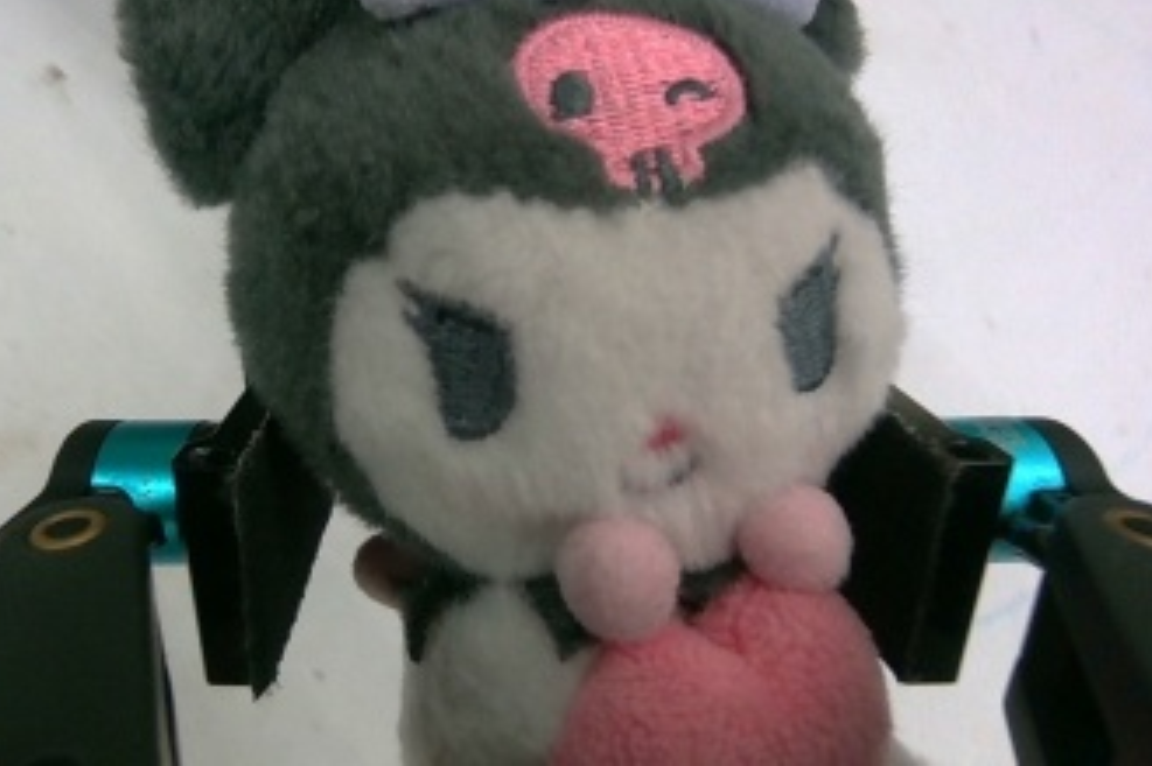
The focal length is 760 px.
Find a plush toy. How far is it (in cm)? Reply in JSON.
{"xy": [523, 127], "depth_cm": 4.8}
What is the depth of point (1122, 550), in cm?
6.3
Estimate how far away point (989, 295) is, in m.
0.199
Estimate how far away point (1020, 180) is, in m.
0.207
